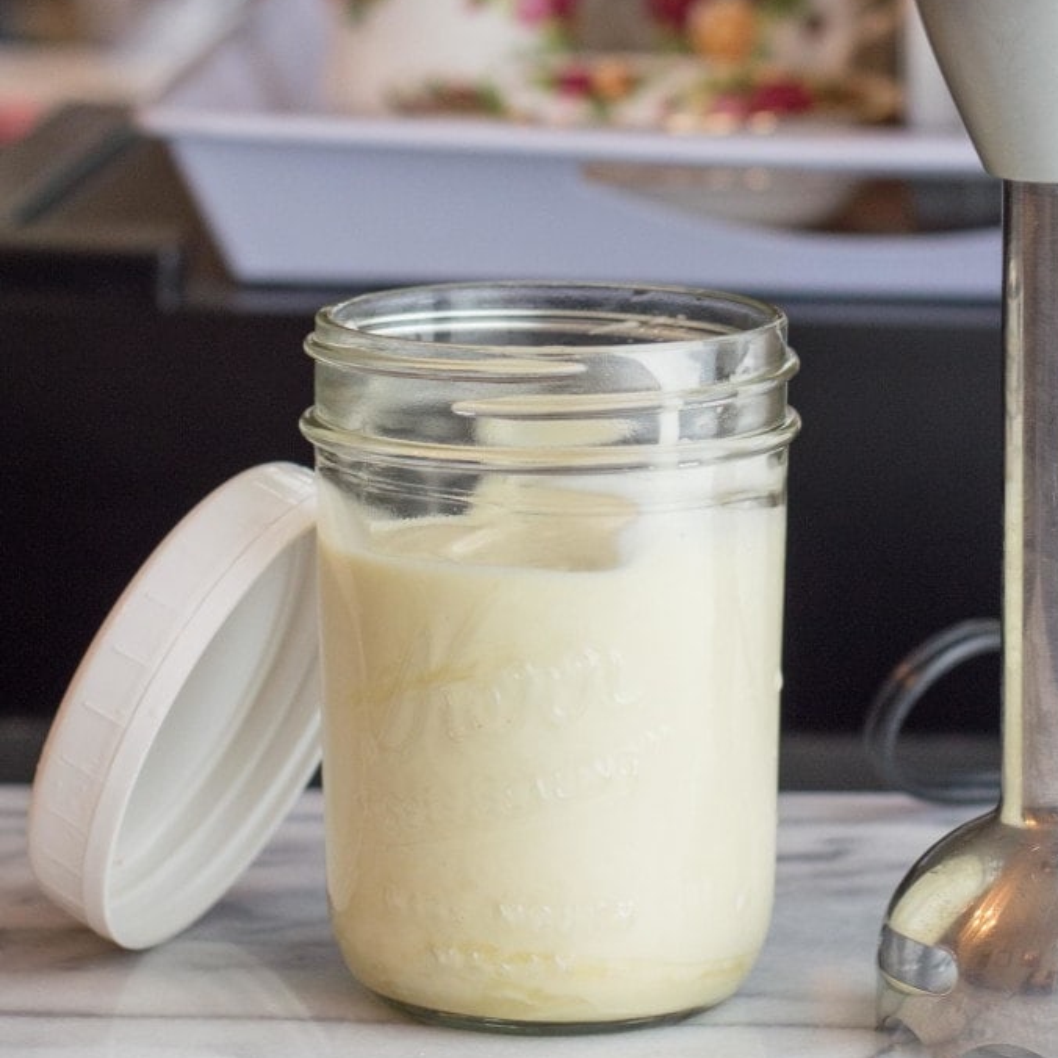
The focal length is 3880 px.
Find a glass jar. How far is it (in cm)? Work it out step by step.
Position in the image: (553, 642)
Edge pixels: (546, 290), (553, 1027)
Size in pixels = √((553 - 546)² + (1027 - 290)²) = 737 px
Physical size ≈ 13.1 cm
Depth = focal length · physical size / size in pixels = 3880 · 13.1 / 737 = 69.0 cm
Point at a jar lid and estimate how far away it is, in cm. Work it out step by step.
Position in the image: (187, 717)
Edge pixels: (105, 933), (287, 467)
Size in pixels = √((287 - 105)² + (933 - 467)²) = 500 px
Physical size ≈ 9.4 cm
Depth = focal length · physical size / size in pixels = 3880 · 9.4 / 500 = 72.9 cm
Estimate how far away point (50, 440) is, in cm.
85.9
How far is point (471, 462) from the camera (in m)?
0.686
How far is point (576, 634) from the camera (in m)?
0.678
